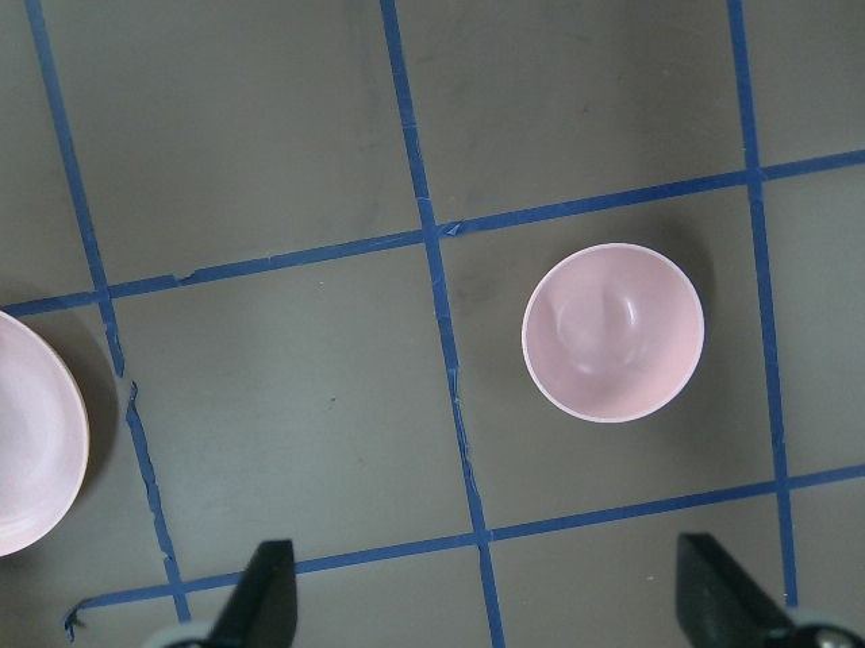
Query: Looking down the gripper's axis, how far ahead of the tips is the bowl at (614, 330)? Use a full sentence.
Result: The gripper's remaining advance to be level with the bowl at (614, 330) is 306 mm.
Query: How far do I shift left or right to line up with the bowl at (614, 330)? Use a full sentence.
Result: The side offset from the fingertips to the bowl at (614, 330) works out to 117 mm to the right.
